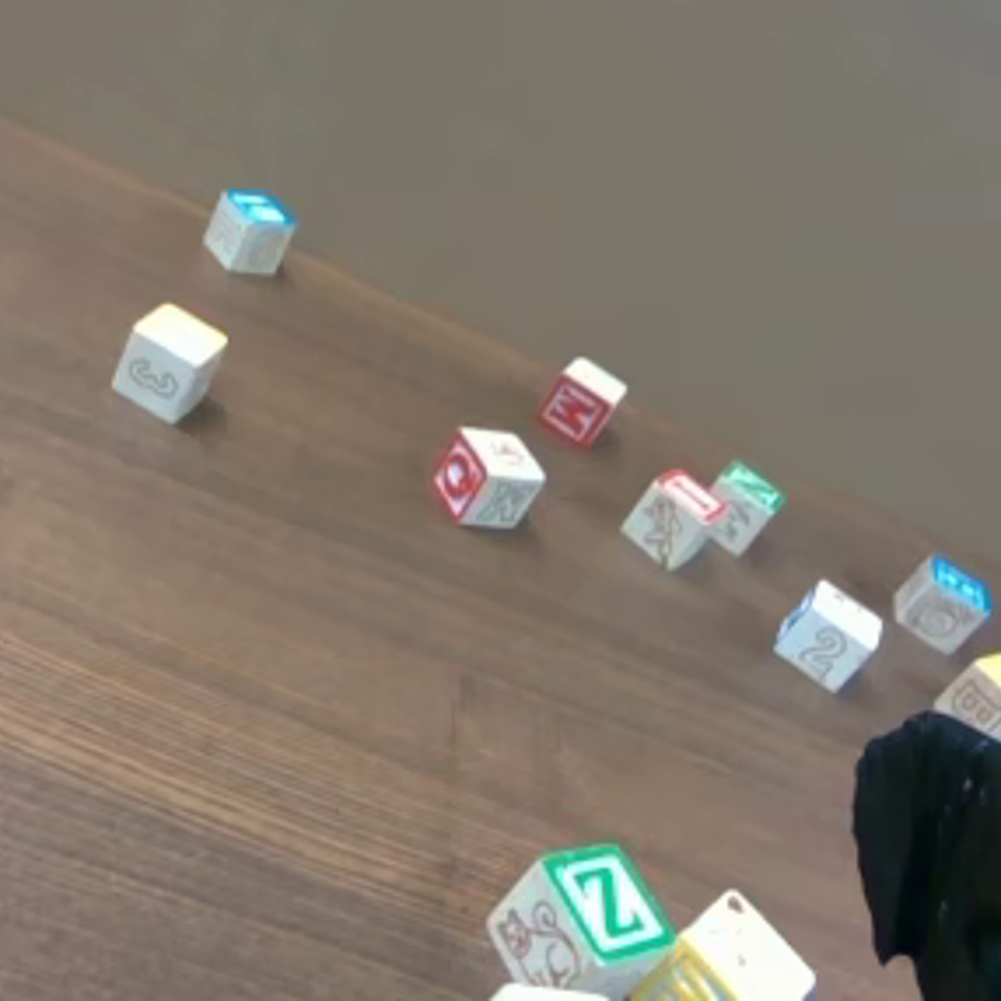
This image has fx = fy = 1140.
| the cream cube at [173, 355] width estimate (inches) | 1.3 |
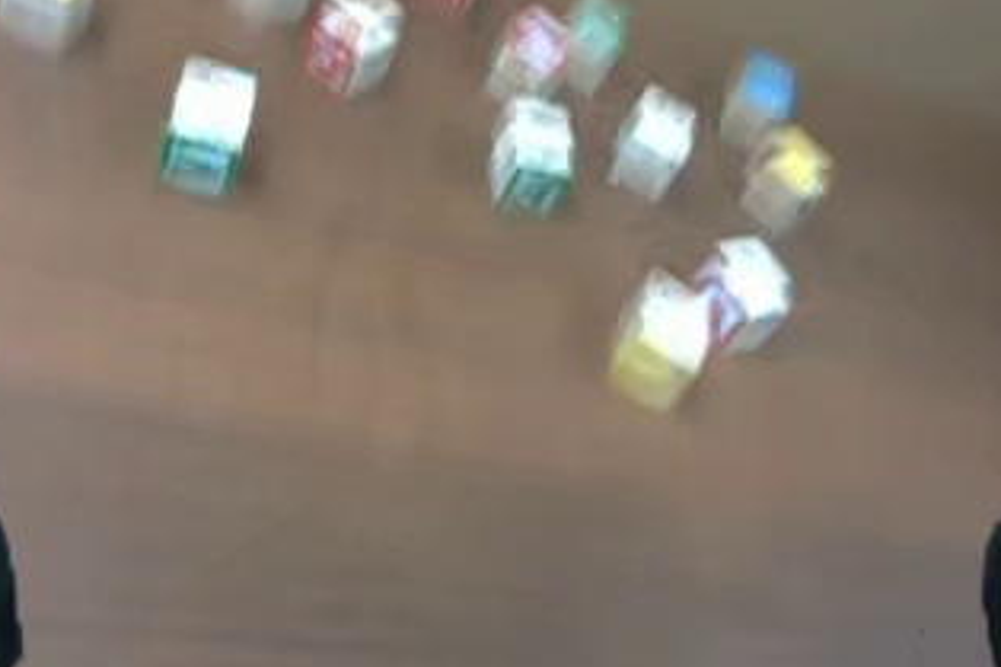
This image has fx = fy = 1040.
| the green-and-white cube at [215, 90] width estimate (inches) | 1.2 |
